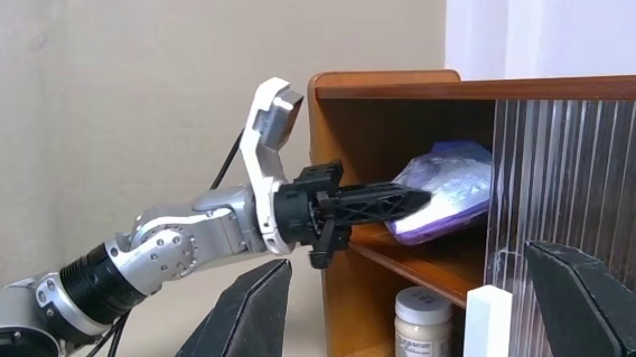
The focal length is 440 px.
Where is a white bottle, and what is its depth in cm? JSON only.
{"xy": [423, 323], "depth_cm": 38.3}
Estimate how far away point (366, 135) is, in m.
0.417
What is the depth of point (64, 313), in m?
0.300
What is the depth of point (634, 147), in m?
0.195
